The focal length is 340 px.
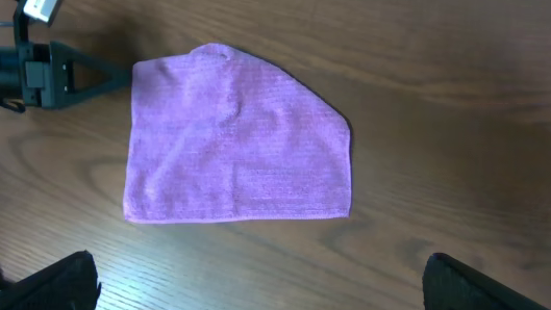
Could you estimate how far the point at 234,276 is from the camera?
0.401 meters

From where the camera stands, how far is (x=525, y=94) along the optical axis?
0.457 metres

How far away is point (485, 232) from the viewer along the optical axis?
1.351 feet

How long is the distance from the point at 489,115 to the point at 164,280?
0.459 metres

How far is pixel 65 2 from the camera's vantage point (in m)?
0.505

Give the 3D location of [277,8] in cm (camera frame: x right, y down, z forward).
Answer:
(0.2, -21.4, 49.6)

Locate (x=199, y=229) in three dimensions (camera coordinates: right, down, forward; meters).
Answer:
(-0.095, 0.093, 0.415)

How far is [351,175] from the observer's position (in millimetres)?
431

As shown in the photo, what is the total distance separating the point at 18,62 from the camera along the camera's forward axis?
328mm

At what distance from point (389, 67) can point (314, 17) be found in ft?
0.422

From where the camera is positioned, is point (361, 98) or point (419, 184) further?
point (361, 98)

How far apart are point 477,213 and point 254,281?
27.9 cm

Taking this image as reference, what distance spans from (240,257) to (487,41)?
0.441 metres

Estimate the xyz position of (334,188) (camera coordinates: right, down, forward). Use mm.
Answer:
(72, 42, 422)

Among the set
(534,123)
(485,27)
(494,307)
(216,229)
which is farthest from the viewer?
(485,27)

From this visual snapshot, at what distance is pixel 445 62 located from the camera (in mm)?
470

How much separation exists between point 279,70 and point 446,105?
0.731ft

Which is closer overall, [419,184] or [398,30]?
[419,184]

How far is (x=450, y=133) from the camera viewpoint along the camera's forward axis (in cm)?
44.4

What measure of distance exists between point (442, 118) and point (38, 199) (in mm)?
541

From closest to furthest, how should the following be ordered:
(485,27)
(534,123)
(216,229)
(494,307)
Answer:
1. (494,307)
2. (216,229)
3. (534,123)
4. (485,27)

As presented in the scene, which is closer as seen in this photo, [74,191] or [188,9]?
[74,191]

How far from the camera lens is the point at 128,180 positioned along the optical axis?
1.405 ft
